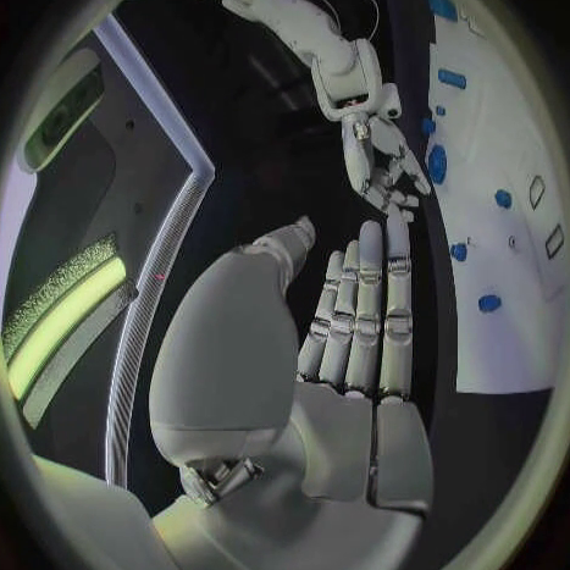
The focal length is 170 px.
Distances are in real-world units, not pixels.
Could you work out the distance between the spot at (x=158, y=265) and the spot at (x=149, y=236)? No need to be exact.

24 cm

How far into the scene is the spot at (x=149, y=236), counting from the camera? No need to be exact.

117 cm

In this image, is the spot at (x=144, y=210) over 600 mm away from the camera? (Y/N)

Y

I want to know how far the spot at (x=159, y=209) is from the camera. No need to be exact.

122 cm

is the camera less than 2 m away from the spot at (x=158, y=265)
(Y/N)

Y

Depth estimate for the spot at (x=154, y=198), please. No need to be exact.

118 cm

